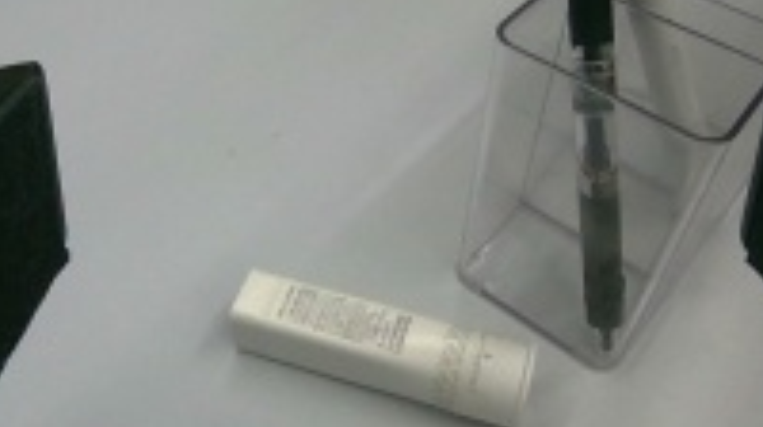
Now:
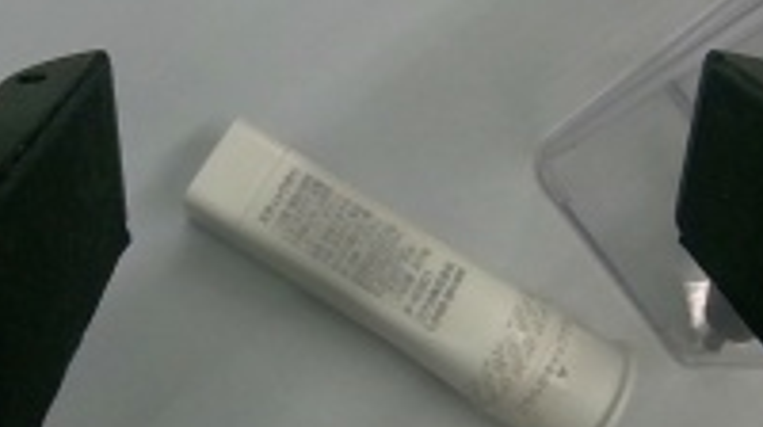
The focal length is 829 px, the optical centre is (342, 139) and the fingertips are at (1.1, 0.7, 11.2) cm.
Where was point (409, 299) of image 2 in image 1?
[379, 339]
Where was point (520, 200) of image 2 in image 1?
[452, 293]
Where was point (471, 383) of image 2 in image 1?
[437, 391]
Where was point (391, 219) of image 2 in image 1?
[359, 300]
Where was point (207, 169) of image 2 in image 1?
[240, 298]
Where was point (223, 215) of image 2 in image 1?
[253, 319]
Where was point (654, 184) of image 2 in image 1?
[545, 268]
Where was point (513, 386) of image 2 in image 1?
[460, 375]
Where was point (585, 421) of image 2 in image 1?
[512, 384]
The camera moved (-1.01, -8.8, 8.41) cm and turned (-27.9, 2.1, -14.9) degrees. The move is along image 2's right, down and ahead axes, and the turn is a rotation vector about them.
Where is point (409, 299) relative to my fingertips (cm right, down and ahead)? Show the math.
Match in image 1: (379, 339)
Lens distortion: small
Without the rotation = (379, 339) rotated by (27.9, -2.1, 14.9) degrees = (349, -69)
Shift in y = -69 - 299 = -368 px
Pixels from centre = -69 - 139 = -208 px
Depth = (focal length · move down - pixels from centre · move ahead) / shift = (829 · (-8.8) - (-208) · 8.41) / (-368) = (-7295.2 - (-1749.28)) / (-368) = -5545.92 / (-368) = 15.1 cm
Right of the camera = (x - centre x) · depth / focal length = (409 - 342) · 15.1 / 829 = 1.2 cm
Down from the camera = (y - centre y) · depth / focal length = (299 - 139) · 15.1 / 829 = 2.9 cm
Offset = (right, down, depth) - fingertips = (1.2, 2.9, 15.1) - (1.1, 0.7, 11.2) = (0.1, 2.2, 3.9) cm
Between the fingers? no
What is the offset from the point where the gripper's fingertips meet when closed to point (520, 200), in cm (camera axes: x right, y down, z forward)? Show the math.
Match in image 1: (452, 293)
Lens distortion: small
Without the rotation = (452, 293) rotated by (27.9, -2.1, 14.9) degrees = (433, -95)
Shift in y = -95 - 200 = -295 px
Pixels from centre = -95 - 139 = -234 px
Depth = (focal length · move down - pixels from centre · move ahead) / shift = (829 · (-8.8) - (-234) · 8.41) / (-295) = (-7295.2 - (-1967.94)) / (-295) = -5327.26 / (-295) = 18.1 cm
Right of the camera = (x - centre x) · depth / focal length = (520 - 342) · 18.1 / 829 = 3.9 cm
Down from the camera = (y - centre y) · depth / focal length = (200 - 139) · 18.1 / 829 = 1.3 cm
Offset = (right, down, depth) - fingertips = (3.9, 1.3, 18.1) - (1.1, 0.7, 11.2) = (2.8, 0.6, 6.9) cm
Between the fingers? no
